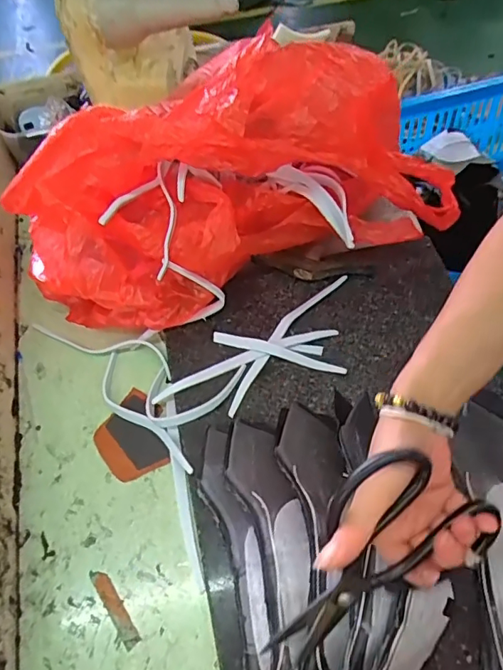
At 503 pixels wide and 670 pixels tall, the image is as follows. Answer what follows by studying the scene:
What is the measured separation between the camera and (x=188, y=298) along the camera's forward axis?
0.55 meters

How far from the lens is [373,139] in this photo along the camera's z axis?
53.1 centimetres

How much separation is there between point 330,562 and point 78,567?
285 millimetres

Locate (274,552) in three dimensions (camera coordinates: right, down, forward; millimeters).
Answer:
(19, 179, 420)

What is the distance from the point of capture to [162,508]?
0.51m

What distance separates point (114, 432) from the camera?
0.55 m

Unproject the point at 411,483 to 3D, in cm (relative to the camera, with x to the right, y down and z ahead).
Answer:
(10.2, 9.4, 32.6)

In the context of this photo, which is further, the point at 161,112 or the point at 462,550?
the point at 161,112

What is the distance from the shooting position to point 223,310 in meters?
0.58

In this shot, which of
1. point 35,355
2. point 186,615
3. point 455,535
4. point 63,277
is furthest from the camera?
point 35,355

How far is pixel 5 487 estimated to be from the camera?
0.51m

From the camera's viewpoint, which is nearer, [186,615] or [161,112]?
[186,615]

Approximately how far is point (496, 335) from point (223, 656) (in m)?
0.34

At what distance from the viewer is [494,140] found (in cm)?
113.8

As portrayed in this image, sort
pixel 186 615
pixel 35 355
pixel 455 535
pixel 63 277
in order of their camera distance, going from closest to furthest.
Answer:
pixel 455 535 < pixel 186 615 < pixel 63 277 < pixel 35 355

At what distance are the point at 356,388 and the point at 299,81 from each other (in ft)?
0.99

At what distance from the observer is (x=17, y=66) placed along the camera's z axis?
239.0cm

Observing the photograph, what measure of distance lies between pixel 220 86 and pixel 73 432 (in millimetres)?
381

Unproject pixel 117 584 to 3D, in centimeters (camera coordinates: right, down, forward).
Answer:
(-12.6, 23.3, 47.9)

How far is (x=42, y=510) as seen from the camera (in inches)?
20.42

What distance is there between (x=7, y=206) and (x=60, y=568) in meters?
0.36

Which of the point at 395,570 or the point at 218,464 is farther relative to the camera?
the point at 218,464

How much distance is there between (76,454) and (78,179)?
286mm
